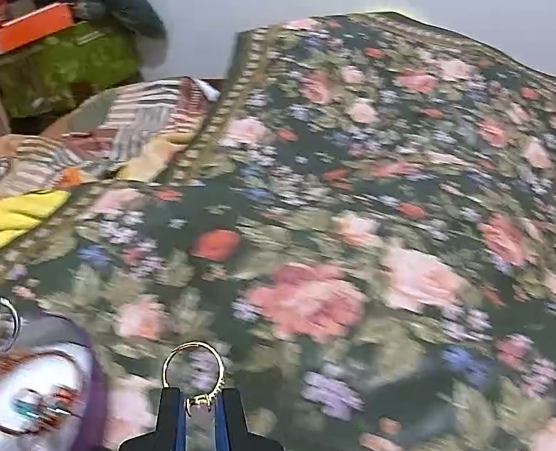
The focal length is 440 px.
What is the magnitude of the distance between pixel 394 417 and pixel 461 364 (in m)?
0.045

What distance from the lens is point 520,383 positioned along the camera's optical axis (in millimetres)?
196

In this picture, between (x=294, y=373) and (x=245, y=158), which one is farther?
(x=245, y=158)

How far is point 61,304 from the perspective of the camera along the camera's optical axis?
27.5cm

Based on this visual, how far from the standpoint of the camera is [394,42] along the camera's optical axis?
2.221 feet

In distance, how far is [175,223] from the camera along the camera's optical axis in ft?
1.066

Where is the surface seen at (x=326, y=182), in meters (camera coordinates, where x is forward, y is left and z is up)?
(0.505, -0.057, 0.049)

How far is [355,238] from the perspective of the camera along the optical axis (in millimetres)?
285

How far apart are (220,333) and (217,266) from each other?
0.048 meters

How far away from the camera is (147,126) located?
3.203 feet

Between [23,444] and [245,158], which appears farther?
[245,158]

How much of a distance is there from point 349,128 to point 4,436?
1.741ft

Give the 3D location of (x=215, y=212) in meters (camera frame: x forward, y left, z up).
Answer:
(0.320, 0.046, 0.010)

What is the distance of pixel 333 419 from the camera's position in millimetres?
199

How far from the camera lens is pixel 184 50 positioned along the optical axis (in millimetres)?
1641

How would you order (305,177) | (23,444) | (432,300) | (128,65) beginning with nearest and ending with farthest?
(23,444)
(432,300)
(305,177)
(128,65)

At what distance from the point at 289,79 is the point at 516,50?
1027 mm

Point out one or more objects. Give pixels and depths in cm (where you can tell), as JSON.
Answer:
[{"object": "gold ring", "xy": [193, 371]}, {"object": "heart-shaped dish", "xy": [35, 401], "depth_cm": 19.1}]
